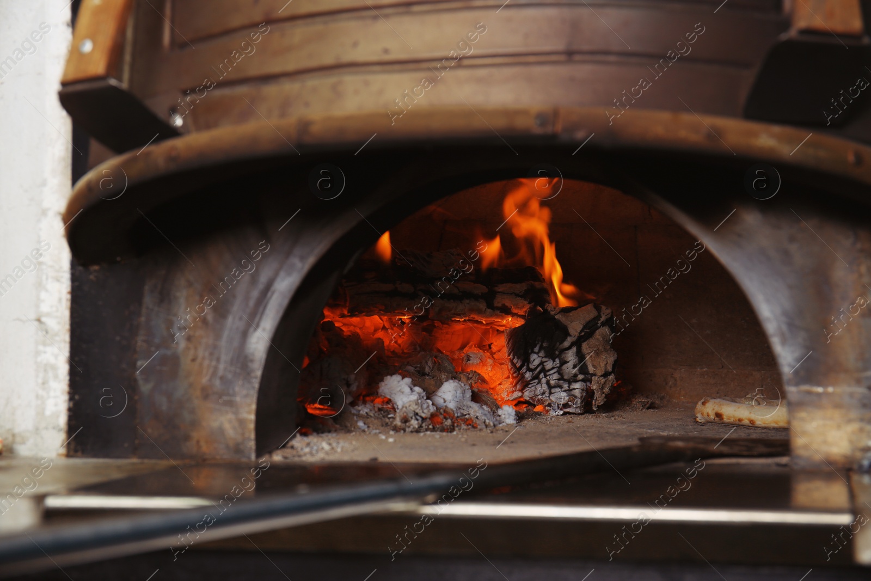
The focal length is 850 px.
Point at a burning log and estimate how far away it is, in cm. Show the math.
Position in the image: (564, 358)
Edge pixels: (529, 400), (605, 306)
Size in the image = sqrt((605 - 529)^2 + (400 - 306)^2) = 121 px
Actual size: about 14.1 cm
Distance from the camera = focal length * actual size / size in the image = 850 * 14.1 / 121 = 99.0 cm
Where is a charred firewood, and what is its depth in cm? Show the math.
Position in the image: (441, 288)
Edge pixels: (342, 287), (547, 290)
Size in the image = sqrt((547 - 342)^2 + (290 - 287)^2) = 205 px
Actual size: about 23.8 cm
Distance from the camera = focal length * actual size / size in the image = 850 * 23.8 / 205 = 98.7 cm
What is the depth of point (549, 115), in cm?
59.1
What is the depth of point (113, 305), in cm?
77.9
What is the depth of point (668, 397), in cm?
108.8
